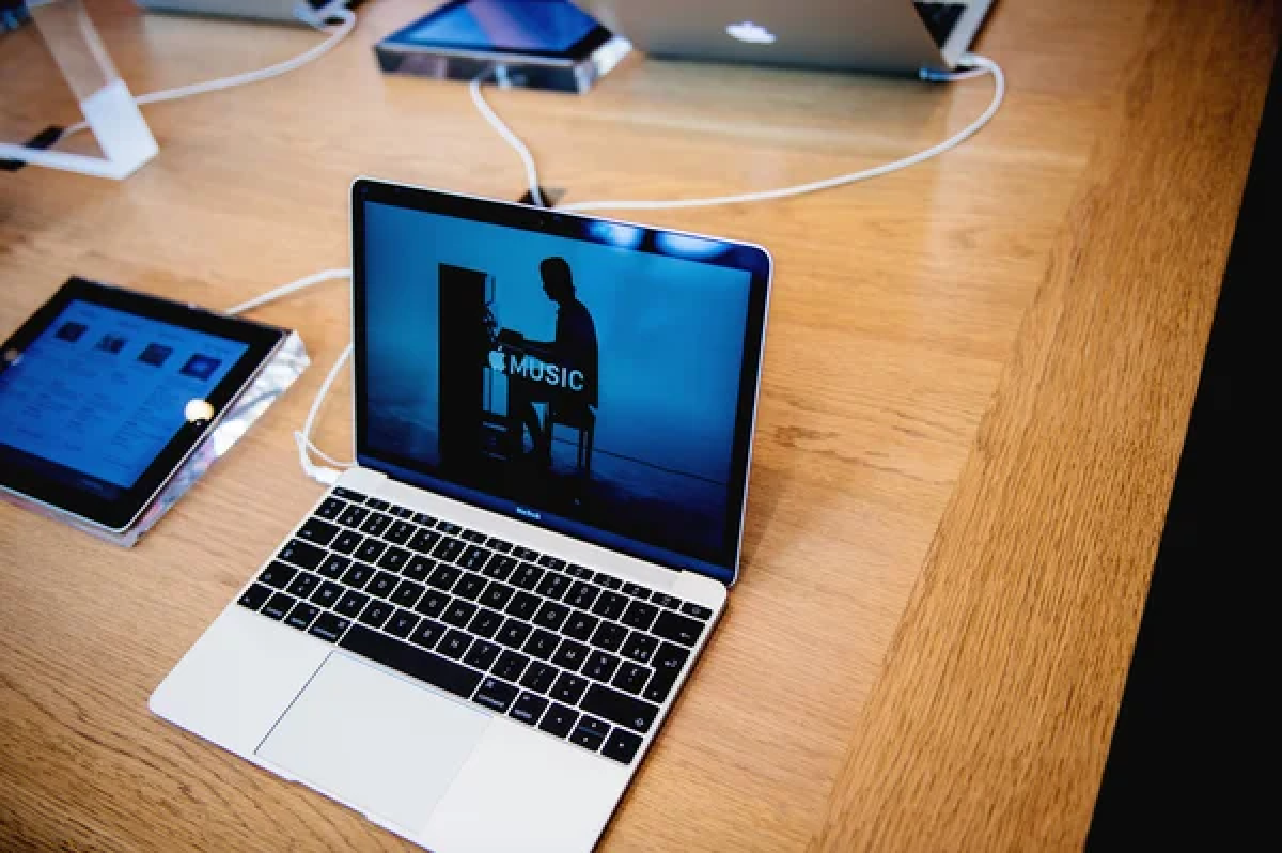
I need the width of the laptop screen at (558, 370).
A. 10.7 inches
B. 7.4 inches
A.

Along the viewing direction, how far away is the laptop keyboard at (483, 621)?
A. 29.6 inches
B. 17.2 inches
A.

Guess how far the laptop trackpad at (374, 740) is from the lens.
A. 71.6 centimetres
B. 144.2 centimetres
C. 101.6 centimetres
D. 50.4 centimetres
A.

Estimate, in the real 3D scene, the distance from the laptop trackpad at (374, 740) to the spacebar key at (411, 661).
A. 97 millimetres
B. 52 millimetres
B.

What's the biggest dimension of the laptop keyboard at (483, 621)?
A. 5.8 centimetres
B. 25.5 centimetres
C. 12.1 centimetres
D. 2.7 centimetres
B.

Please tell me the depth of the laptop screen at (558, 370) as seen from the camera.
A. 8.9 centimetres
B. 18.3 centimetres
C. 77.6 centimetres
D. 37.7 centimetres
C.

